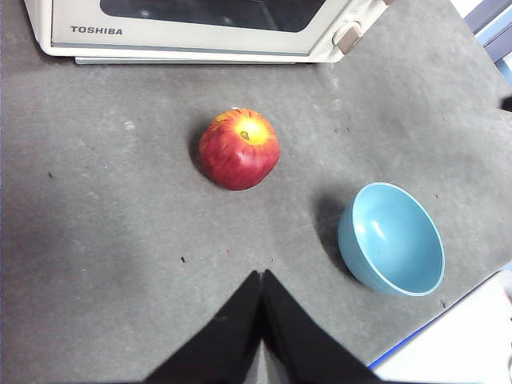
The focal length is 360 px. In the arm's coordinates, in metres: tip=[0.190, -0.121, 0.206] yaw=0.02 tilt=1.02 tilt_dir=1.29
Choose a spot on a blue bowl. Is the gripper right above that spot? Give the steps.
Blue bowl: pixel (390, 244)
Where the gripper would land: (152, 365)
Gap right in the picture ~ 0.250 m
Gap up in the picture ~ 0.142 m
Picture right, in the arm's axes = (cos(yaw), sin(yaw)) = (cos(0.02), sin(0.02)) = (1.000, 0.020)
Picture up, in the arm's axes = (-sin(yaw), cos(yaw)) = (-0.020, 1.000)
Move = gap right * picture right + gap up * picture up = 0.250 * (1.000, 0.020) + 0.142 * (-0.020, 1.000) = (0.247, 0.147) m
Target = tip + move = (0.190, -0.121) + (0.247, 0.147) = (0.437, 0.026) m
Distance to move = sqrt(0.247**2 + 0.147**2) = 0.287 m
Lined up (within 0.02 m)? 0.287 >= 0.02, so no
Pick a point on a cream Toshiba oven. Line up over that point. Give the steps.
Cream Toshiba oven: pixel (94, 31)
Where the gripper would land: (152, 365)
Gap right in the picture ~ -0.101 m
Gap up in the picture ~ 0.240 m
Picture right, in the arm's axes = (cos(yaw), sin(yaw)) = (cos(0.02), sin(0.02)) = (1.000, 0.020)
Picture up, in the arm's axes = (-sin(yaw), cos(yaw)) = (-0.020, 1.000)
Move = gap right * picture right + gap up * picture up = -0.101 * (1.000, 0.020) + 0.240 * (-0.020, 1.000) = (-0.106, 0.238) m
Target = tip + move = (0.190, -0.121) + (-0.106, 0.238) = (0.084, 0.117) m
Distance to move = sqrt((-0.106)**2 + 0.238**2) = 0.261 m
Lined up before the move (within 0.02 m)? 0.261 >= 0.02, so no
